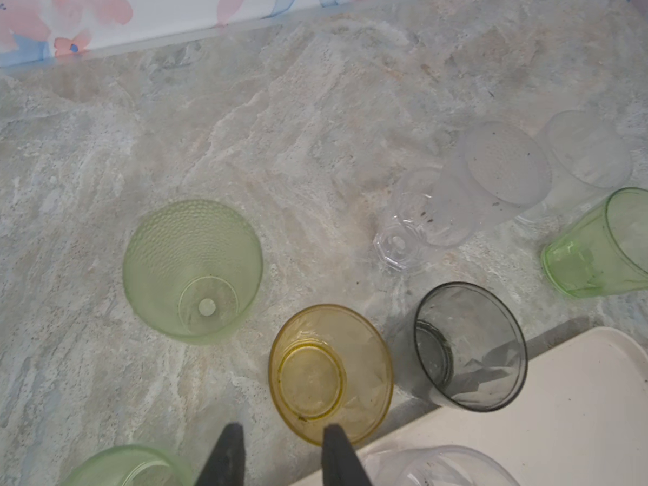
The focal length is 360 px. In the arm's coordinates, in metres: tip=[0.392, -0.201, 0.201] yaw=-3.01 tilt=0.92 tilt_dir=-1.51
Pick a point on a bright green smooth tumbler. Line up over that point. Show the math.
Bright green smooth tumbler: at (635, 241)
Going straight down, the gripper lands at: (260, 431)
Offset right in the picture ≈ 0.319 m
Offset up in the picture ≈ 0.134 m
Picture right, in the arm's axes = (cos(yaw), sin(yaw)) = (cos(-3.01), sin(-3.01)) = (-0.991, -0.131)
Picture up, in the arm's axes = (-sin(yaw), cos(yaw)) = (0.131, -0.991)
Move = offset right · picture right + offset up · picture up = 0.319 · (-0.991, -0.131) + 0.134 · (0.131, -0.991) = (-0.299, -0.175) m
New position = tip + move = (0.392, -0.201) + (-0.299, -0.175) = (0.093, -0.376) m
Length of the move = √((-0.299)² + (-0.175)²) = 0.346 m
Already lined up (within 0.02 m)? 0.346 ≥ 0.02, so no
